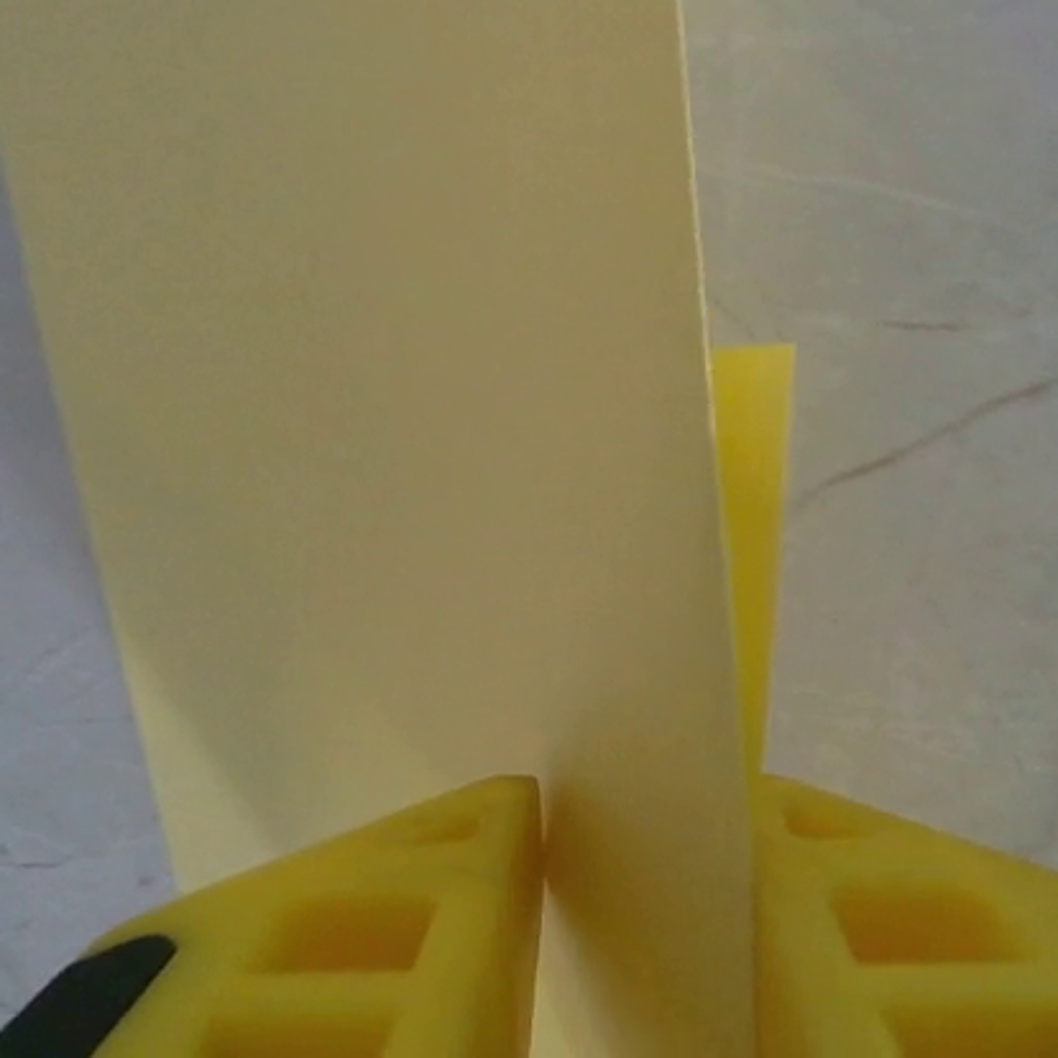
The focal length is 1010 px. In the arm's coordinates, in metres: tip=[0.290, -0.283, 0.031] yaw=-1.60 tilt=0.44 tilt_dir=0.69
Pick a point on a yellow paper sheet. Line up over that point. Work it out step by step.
Yellow paper sheet: pixel (341, 93)
Spot straight below the gripper: (650, 789)
Offset right in the picture ≈ -0.032 m
Offset up in the picture ≈ 0.069 m
Picture right, in the arm's axes = (cos(yaw), sin(yaw)) = (cos(-1.60), sin(-1.60)) = (-0.029, -1.000)
Picture up, in the arm's axes = (-sin(yaw), cos(yaw)) = (1.000, -0.029)
Move = offset right × picture right + offset up × picture up = -0.032 × (-0.029, -1.000) + 0.069 × (1.000, -0.029) = (0.070, 0.030) m
Target = tip + move = (0.290, -0.283) + (0.070, 0.030) = (0.360, -0.253) m
Length of the move = √(0.070² + 0.030²) = 0.076 m
Lined up before moving (within 0.02 m)? 0.076 ≥ 0.02, so no
